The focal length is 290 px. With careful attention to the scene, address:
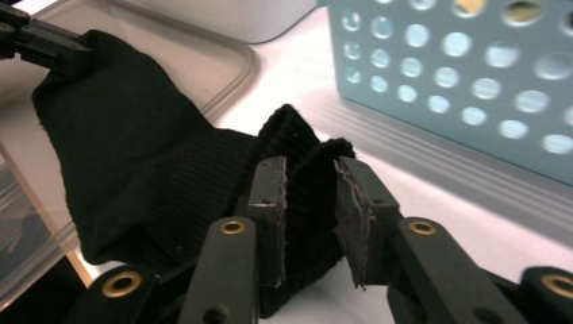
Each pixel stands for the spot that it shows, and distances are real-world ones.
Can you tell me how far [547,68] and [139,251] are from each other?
160 millimetres

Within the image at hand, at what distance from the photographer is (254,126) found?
0.176 m

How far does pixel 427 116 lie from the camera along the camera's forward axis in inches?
5.57

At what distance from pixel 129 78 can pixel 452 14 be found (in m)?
0.201

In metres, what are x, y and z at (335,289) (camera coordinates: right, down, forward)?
(0.019, 0.049, 0.113)

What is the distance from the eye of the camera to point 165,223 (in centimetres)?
11.4

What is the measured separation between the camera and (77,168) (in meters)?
0.171

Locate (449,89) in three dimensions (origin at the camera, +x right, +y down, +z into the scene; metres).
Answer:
(0.069, -0.030, 0.123)

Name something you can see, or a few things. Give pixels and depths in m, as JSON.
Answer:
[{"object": "basket wall", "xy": [461, 74], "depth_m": 0.114}, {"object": "ribbed cuff", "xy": [304, 154], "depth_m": 0.101}]

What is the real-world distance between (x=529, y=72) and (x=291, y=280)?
0.105 metres

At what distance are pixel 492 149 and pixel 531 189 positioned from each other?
0.87 inches

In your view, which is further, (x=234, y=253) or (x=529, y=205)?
(x=529, y=205)

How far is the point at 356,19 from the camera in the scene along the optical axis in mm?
127

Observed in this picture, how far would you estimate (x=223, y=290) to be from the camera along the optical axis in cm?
5.2

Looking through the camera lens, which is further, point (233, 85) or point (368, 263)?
point (233, 85)

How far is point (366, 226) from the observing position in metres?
0.069

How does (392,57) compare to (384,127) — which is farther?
(384,127)

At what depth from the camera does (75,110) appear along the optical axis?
20.1 cm
